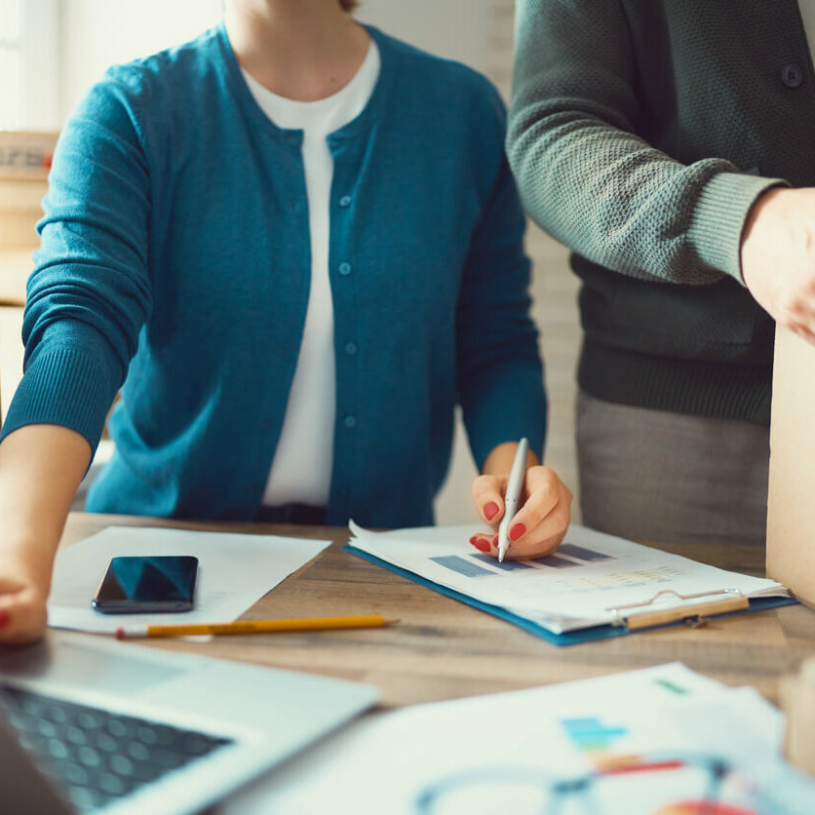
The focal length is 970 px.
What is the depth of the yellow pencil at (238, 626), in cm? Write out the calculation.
Edge pixels: (114, 633), (394, 621)
Physical size across the view ≈ 20.4 cm
Apparent size = √((394 - 114)² + (633 - 621)²) = 280 px
Depth = focal length · physical size / apparent size = 970 · 20.4 / 280 = 70.7 cm
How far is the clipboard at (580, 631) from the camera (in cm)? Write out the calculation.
Edge pixels: (346, 552), (796, 603)
Physical size across the view ≈ 35.0 cm
Apparent size = √((796 - 346)² + (603 - 552)²) = 453 px
Depth = focal length · physical size / apparent size = 970 · 35.0 / 453 = 74.9 cm
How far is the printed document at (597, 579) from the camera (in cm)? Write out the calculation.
Edge pixels: (350, 524), (788, 595)
Physical size across the view ≈ 38.7 cm
Apparent size = √((788 - 350)² + (595 - 524)²) = 444 px
Depth = focal length · physical size / apparent size = 970 · 38.7 / 444 = 84.5 cm
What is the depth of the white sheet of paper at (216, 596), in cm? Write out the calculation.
Edge pixels: (58, 553), (320, 553)
Physical size across the view ≈ 23.5 cm
Apparent size = 320 - 58 = 262 px
Depth = focal length · physical size / apparent size = 970 · 23.5 / 262 = 87.0 cm
